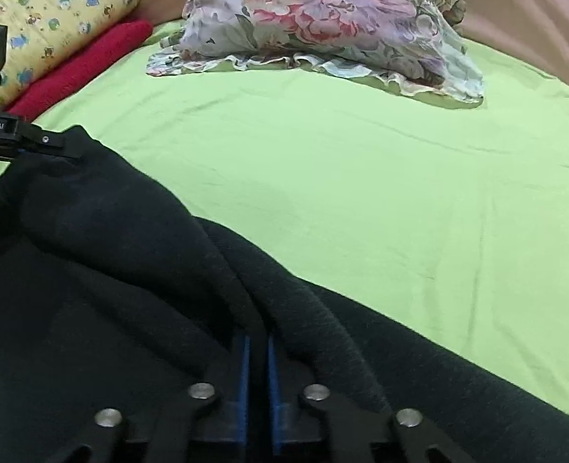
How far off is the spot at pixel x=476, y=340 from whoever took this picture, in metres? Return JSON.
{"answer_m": 0.123}
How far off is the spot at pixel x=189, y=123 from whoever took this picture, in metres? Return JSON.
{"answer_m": 0.262}
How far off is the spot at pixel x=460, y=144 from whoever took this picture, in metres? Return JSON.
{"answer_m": 0.228}
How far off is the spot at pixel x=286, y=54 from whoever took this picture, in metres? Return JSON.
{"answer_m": 0.334}
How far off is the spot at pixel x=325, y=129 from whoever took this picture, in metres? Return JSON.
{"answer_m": 0.242}
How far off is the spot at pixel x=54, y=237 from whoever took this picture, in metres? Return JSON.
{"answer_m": 0.160}
